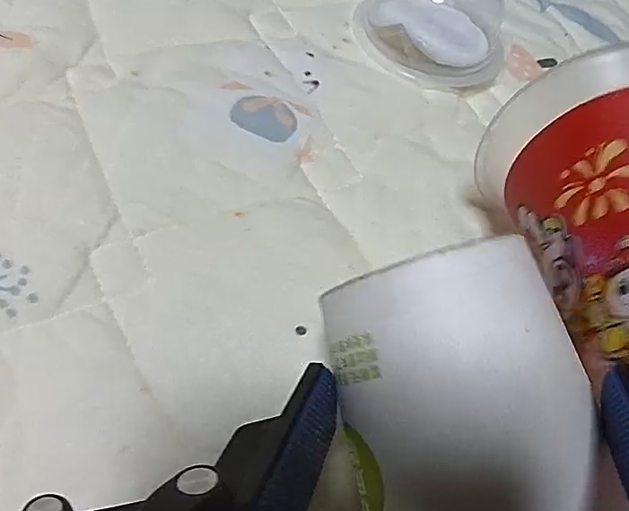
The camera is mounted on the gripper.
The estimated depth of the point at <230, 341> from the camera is 0.159 meters.
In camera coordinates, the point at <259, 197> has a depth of 0.180 meters.
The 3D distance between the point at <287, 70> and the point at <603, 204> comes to 0.132 meters.
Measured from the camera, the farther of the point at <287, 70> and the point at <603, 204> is the point at <287, 70>.
